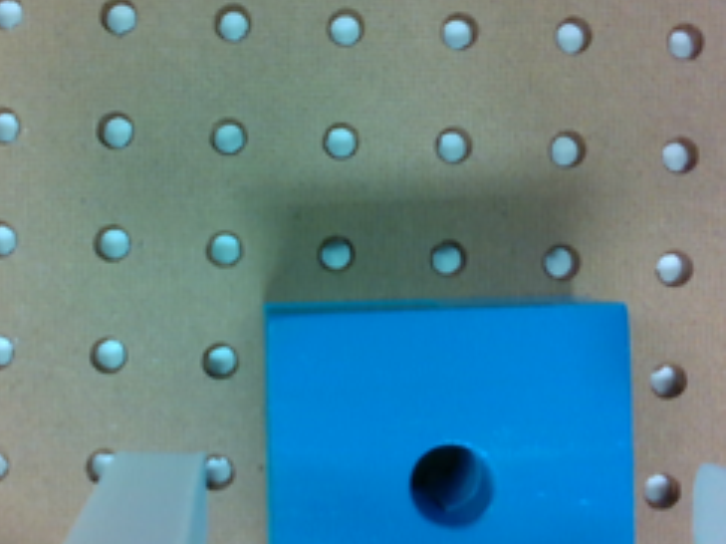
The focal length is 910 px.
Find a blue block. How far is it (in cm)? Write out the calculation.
Position in the image: (509, 399)
Edge pixels: (270, 454), (631, 454)
Size in pixels = 631 − 270 = 361 px
Real size ≈ 6.9 cm
Depth = focal length × real size ÷ size in pixels = 910 × 6.9 ÷ 361 = 17.4 cm
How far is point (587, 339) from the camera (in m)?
0.176
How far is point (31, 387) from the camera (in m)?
0.206
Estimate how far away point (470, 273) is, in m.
0.207
